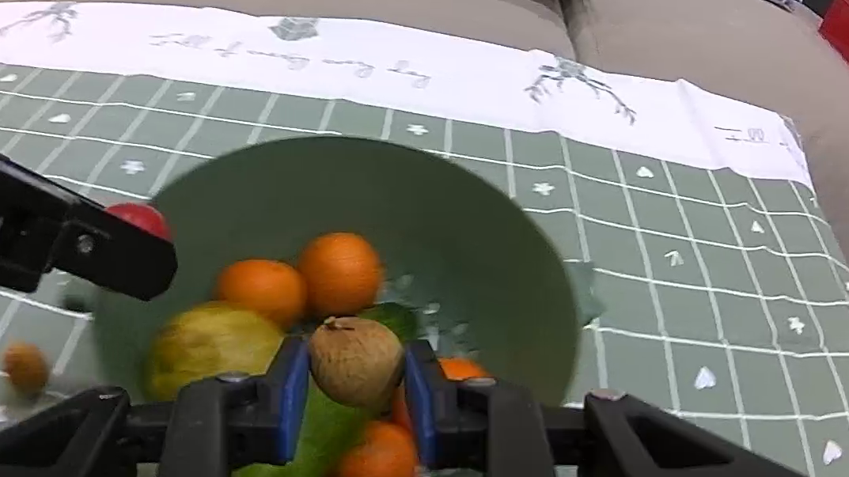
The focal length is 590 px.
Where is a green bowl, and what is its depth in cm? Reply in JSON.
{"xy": [492, 295], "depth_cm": 28.8}
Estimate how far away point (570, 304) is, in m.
0.234
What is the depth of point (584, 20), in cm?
67.3
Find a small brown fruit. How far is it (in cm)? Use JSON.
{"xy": [356, 356], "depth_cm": 14.8}
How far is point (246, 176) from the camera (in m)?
0.291
